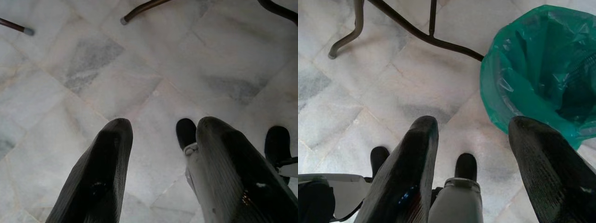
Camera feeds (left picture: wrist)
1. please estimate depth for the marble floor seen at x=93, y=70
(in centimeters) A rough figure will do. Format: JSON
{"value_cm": 71}
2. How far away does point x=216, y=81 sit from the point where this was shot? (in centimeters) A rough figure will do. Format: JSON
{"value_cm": 66}
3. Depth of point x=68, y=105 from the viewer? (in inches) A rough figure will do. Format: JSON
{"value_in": 28}
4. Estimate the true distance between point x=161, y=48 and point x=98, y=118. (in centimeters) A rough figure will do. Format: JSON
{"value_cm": 34}
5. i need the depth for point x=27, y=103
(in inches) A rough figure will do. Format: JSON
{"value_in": 29}
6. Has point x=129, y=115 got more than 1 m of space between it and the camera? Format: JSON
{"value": false}
